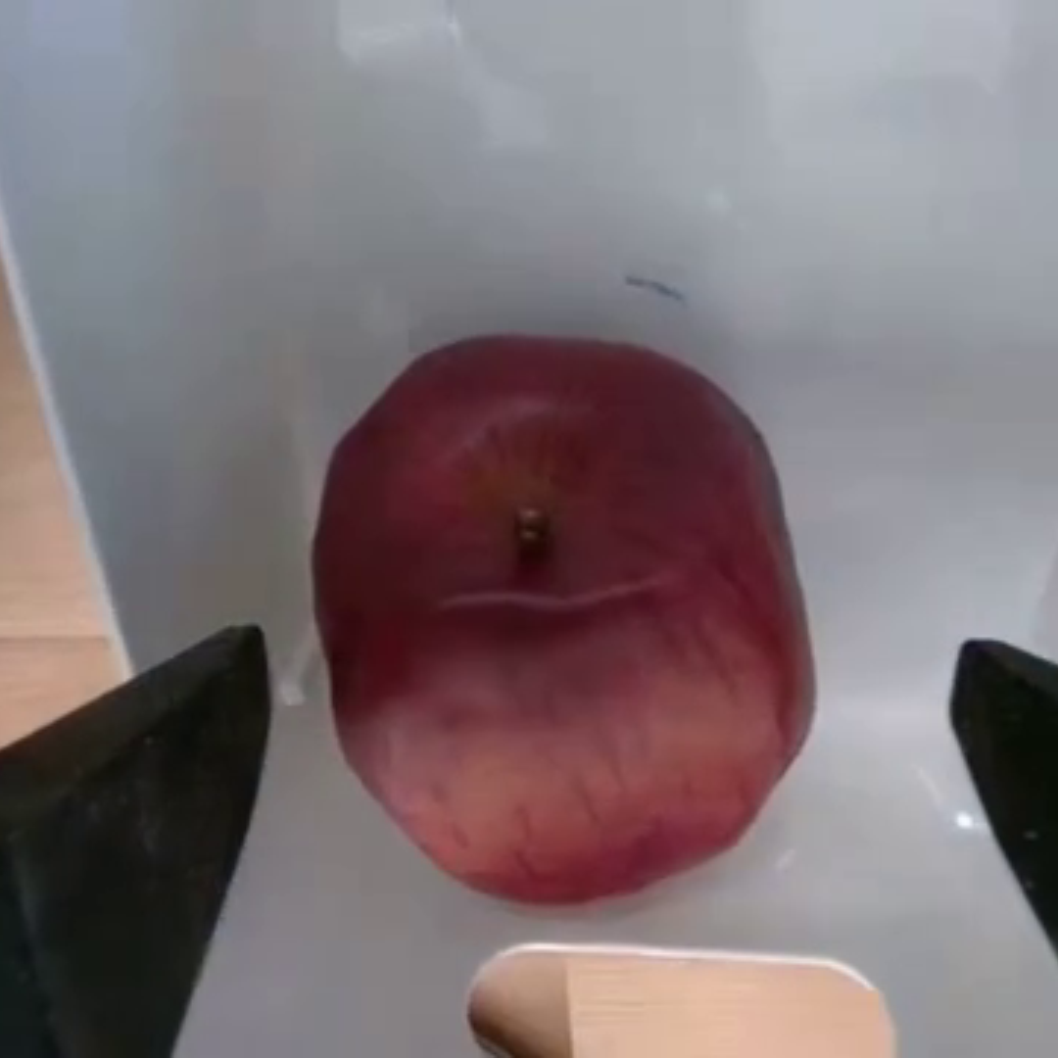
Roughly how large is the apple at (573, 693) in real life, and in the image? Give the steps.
True span ~ 6.9 cm
Opposite edges: (514, 337), (607, 897)
Apparent span = sqrt((607 - 514)**2 + (897 - 337)**2) = 568 px
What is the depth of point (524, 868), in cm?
11.0
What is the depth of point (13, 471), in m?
0.163
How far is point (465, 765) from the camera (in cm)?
10.4
